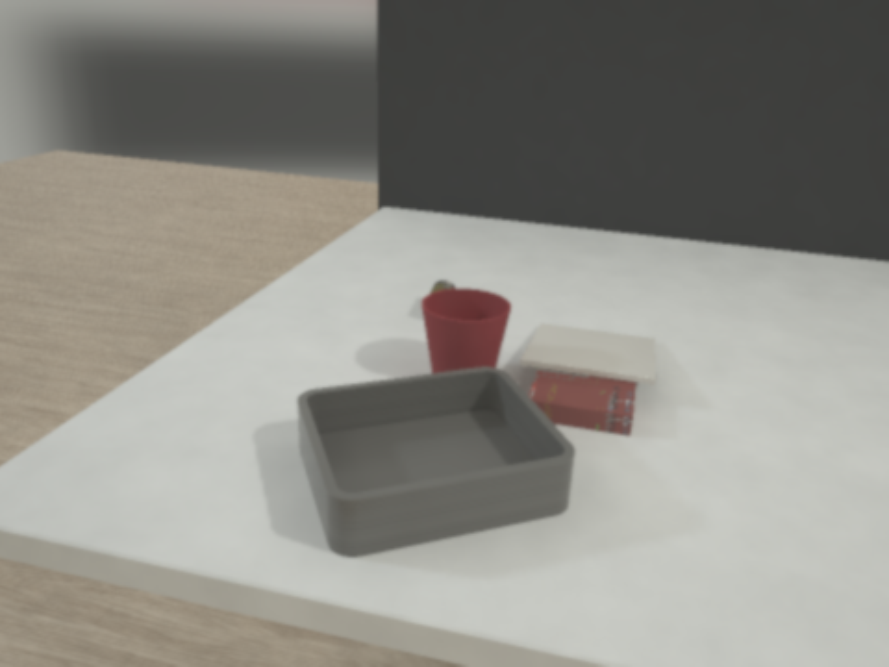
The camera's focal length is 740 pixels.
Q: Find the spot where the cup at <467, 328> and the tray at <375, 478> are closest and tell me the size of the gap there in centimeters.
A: 3.5 cm
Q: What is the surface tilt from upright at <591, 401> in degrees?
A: 89°
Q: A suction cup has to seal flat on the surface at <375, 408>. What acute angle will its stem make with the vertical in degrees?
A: 90°
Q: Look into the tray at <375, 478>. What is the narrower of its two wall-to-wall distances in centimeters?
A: 14.6 cm
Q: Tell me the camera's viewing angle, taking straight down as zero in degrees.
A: 66°
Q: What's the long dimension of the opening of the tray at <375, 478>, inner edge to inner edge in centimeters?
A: 17.3 cm
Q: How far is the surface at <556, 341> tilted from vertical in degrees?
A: 81°
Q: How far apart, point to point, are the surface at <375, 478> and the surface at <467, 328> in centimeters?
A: 18.0 cm
